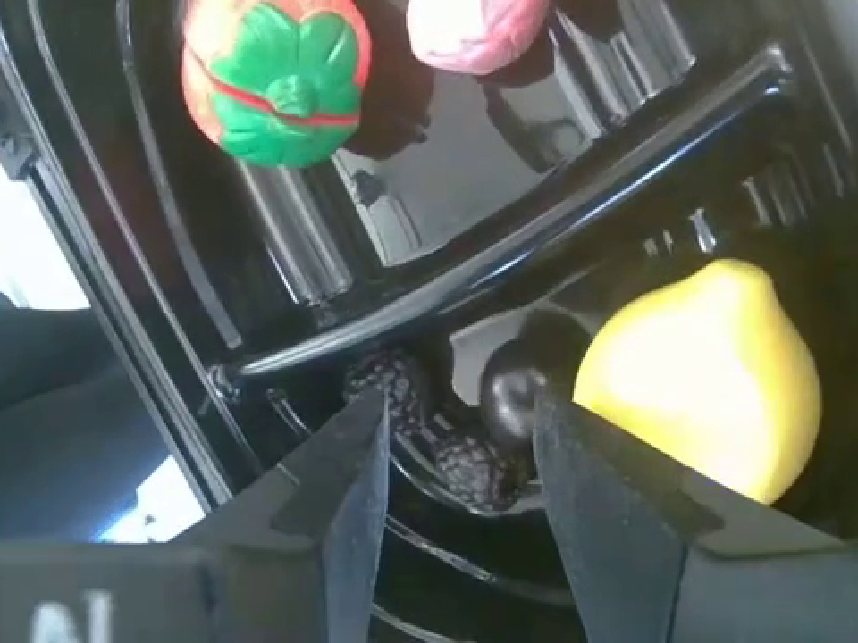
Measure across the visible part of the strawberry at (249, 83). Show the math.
Real size ≈ 4.0 cm
Endpoints: (183, 83), (365, 83)
Apparent size = 365 − 183 = 182 px
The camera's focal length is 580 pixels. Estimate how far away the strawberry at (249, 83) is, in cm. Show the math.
Depth = focal length × real size / apparent size = 580 × 4.0 / 182 = 12.7 cm
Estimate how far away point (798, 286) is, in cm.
10.5
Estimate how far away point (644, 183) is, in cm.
9.8
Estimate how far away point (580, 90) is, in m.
0.129
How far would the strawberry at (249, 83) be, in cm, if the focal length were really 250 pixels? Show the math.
Depth = focal length × real size / apparent size = 250 × 4.0 / 182 = 5.5 cm
